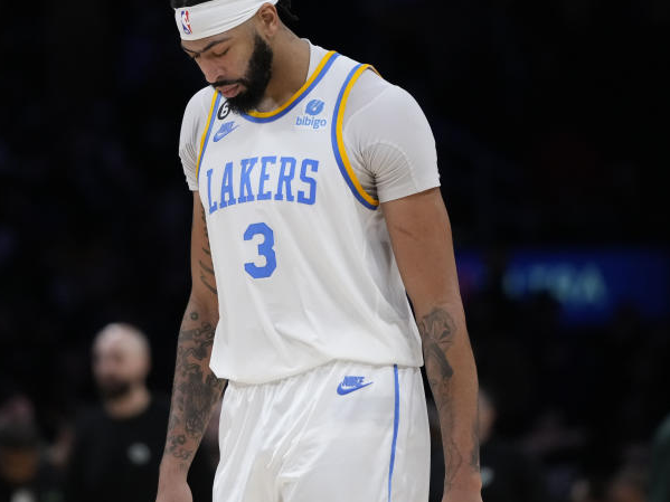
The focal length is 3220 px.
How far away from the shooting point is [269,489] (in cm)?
677

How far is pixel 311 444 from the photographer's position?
6663 mm

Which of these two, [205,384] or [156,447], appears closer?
[205,384]

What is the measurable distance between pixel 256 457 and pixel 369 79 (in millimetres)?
892

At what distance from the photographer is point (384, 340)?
6874 millimetres

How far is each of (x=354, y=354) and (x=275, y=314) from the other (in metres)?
0.22

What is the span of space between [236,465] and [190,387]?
72 cm

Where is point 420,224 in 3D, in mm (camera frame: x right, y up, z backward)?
(180, 57, -6828)

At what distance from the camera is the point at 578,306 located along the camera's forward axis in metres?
30.3

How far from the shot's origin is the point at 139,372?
52.7 ft

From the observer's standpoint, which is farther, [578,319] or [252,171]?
[578,319]

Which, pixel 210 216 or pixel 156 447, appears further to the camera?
pixel 156 447

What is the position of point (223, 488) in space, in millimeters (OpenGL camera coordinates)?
(-240, -508, -6898)

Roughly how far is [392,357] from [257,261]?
36 centimetres

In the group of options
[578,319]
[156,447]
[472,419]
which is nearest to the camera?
[472,419]

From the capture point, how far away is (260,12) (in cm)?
698

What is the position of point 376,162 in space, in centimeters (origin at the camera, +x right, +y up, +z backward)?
(9, 19, -682)

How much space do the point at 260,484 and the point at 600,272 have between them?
23.6 m

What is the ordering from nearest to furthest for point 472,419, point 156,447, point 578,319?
point 472,419 < point 156,447 < point 578,319

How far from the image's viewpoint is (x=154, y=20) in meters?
34.7

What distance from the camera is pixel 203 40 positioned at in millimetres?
6936

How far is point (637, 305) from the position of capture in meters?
29.4

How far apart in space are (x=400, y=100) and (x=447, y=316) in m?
0.48
